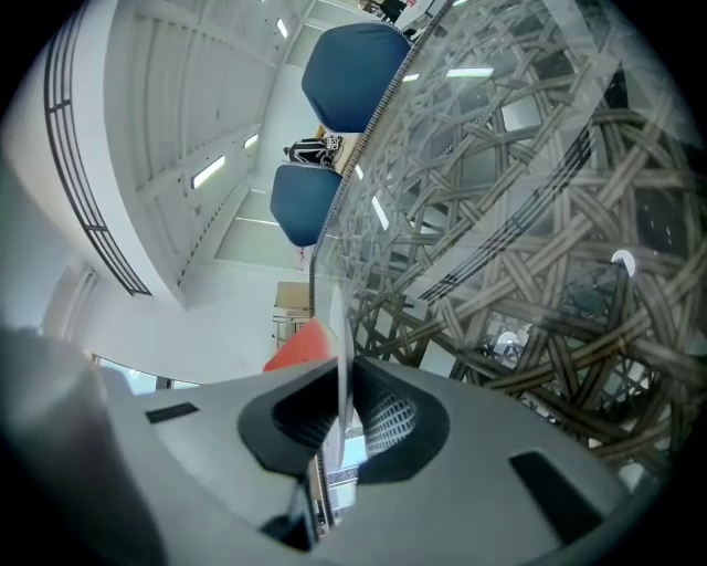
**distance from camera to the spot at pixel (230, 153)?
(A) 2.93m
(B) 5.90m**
(A) 2.93m

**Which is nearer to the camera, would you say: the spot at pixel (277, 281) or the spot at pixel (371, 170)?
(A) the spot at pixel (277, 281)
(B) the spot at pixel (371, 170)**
(B) the spot at pixel (371, 170)

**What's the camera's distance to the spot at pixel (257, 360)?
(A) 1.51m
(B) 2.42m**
(B) 2.42m

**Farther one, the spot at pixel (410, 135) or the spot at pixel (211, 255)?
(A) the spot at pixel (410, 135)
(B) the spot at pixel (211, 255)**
(B) the spot at pixel (211, 255)

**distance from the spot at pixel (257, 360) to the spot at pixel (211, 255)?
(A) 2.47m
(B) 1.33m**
(A) 2.47m

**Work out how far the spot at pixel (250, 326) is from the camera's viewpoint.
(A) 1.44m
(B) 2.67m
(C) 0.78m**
(B) 2.67m

